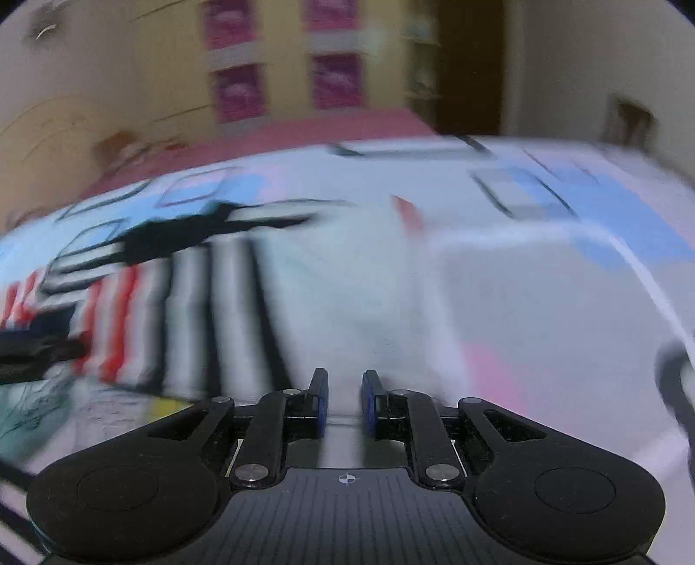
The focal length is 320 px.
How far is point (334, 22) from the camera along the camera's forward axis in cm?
159.4

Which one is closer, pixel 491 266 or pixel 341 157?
pixel 491 266

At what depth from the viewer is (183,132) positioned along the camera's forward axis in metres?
2.00

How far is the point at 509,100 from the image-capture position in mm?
2075

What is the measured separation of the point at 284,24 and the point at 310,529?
2.47 m

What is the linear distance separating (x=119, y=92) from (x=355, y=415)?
2402mm

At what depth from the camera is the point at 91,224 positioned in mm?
377

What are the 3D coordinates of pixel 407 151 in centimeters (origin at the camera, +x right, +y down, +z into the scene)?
(8.8, -22.2, 44.5)

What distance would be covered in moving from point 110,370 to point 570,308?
318 millimetres

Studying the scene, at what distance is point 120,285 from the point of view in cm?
23.9

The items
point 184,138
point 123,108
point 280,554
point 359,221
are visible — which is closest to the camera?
point 280,554

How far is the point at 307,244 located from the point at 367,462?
182 millimetres

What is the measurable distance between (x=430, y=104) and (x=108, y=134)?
90.52 inches

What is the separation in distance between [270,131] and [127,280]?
1708 millimetres

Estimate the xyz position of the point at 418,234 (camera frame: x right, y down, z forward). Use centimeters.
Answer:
(5.8, -5.4, 26.2)

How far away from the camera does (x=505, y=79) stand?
1.95 metres

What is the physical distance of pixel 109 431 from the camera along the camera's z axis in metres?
0.14

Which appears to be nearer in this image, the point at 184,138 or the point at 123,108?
the point at 123,108

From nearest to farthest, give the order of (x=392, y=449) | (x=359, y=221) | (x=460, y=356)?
(x=392, y=449) → (x=460, y=356) → (x=359, y=221)

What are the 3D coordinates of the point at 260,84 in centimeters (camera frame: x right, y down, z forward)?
(-62.6, -152.5, 187.4)

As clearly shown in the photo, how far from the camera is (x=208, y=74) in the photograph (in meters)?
1.74

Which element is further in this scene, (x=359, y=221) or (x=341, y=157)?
(x=341, y=157)

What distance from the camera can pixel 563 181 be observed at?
353 mm
